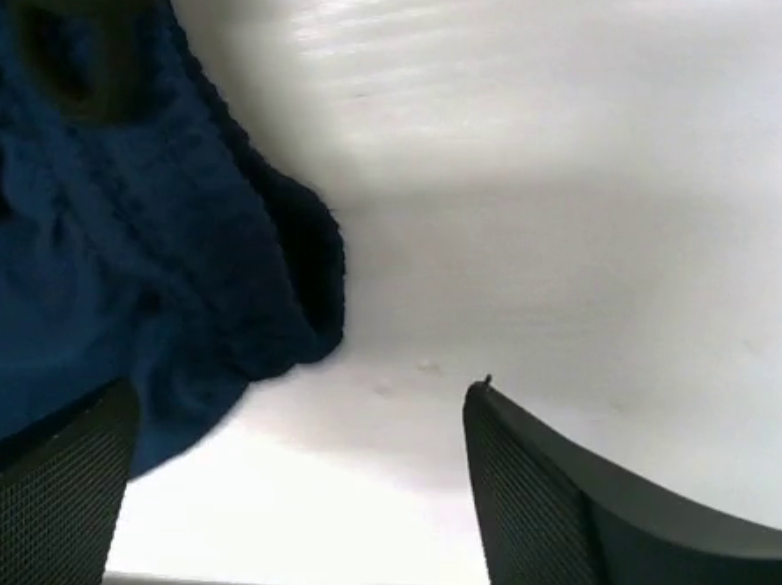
> teleop check: sideways distance from claw to the gathered waistband at (169, 220) (inches)?
Left 1.1in.
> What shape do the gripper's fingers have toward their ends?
The fingers taper toward their ends.
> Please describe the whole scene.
A dark blue piece of fabric with a gathered, stitched edge lies on a pale, slightly glossy surface at the left of the view. A dark, blurry loop-like item is visible over the fabric near the upper left corner. Two dark, textured gripper fingers extend into view from the bottom corners, and the right side of the surface is mostly bare.
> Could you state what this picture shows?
The picture shows a close view of dark blue gathered fabric on a whitish surface, with two dark gripper fingers at the lower edge.
> In the direction the gripper is pointing, how far off is the gathered waistband at (169, 220) (inches)?
1.2in.
